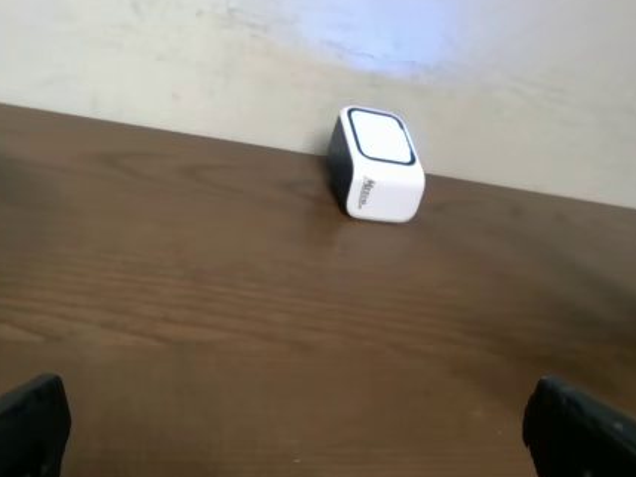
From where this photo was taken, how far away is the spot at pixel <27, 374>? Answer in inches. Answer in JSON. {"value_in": 10}
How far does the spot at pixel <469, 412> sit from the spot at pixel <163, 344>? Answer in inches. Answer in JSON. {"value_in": 8}
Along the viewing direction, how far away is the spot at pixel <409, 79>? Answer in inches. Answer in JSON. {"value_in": 24}
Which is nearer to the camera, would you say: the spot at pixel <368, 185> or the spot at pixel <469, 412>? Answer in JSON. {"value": "spot at pixel <469, 412>"}
